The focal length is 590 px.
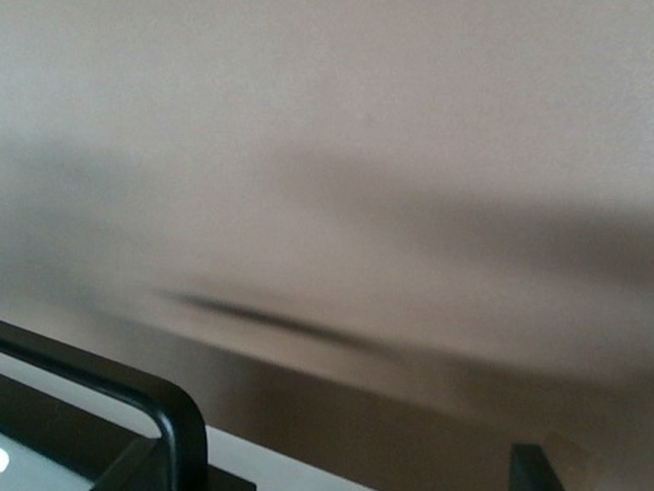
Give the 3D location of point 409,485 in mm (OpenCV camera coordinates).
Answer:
(46, 133, 320)

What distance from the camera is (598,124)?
9.53 inches

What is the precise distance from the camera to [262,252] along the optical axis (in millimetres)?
362

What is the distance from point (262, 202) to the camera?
358mm

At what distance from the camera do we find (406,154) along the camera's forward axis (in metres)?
0.30

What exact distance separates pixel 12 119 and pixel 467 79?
0.40 m

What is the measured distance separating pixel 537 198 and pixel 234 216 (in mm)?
190

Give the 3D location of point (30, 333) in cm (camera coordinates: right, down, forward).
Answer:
(-13.1, 3.9, 27.0)

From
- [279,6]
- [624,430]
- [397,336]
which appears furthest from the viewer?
[279,6]

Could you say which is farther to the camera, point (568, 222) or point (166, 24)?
point (166, 24)

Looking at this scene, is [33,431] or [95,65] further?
[95,65]

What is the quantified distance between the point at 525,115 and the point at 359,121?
0.295ft

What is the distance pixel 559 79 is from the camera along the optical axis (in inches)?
9.83

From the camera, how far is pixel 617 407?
25.1 centimetres

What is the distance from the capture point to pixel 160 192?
1.344 ft

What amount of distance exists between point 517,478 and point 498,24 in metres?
0.21

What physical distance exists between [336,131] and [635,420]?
8.13 inches

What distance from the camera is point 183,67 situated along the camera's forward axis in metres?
0.39

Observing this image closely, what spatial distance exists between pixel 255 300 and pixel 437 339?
0.12 meters

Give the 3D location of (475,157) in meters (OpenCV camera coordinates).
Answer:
(0.072, -0.043, 0.277)

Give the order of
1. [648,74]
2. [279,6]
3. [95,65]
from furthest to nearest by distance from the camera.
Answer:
[95,65] > [279,6] > [648,74]

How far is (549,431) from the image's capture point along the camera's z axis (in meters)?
0.27
